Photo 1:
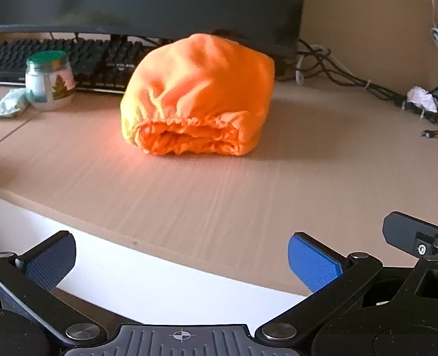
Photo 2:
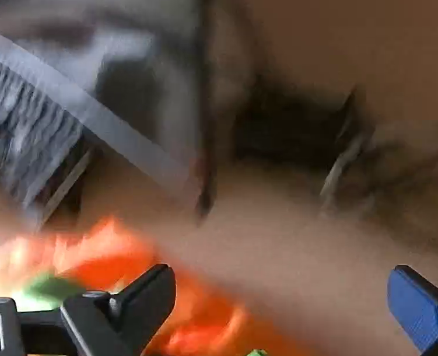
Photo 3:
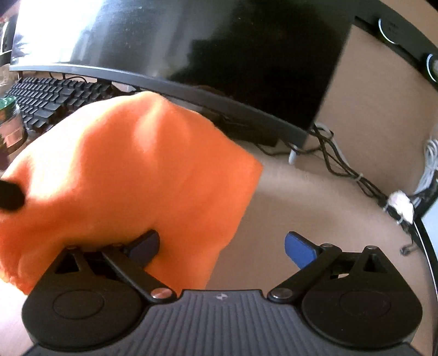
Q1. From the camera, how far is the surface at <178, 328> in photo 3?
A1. 4.3 cm

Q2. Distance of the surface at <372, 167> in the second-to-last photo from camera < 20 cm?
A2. nope

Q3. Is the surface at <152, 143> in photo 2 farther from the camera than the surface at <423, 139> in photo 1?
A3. nope

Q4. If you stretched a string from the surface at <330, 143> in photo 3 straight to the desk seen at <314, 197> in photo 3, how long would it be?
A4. 9.4 cm

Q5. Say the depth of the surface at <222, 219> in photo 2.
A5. 40.3 cm

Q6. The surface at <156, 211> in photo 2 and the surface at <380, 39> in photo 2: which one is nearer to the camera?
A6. the surface at <380, 39> in photo 2

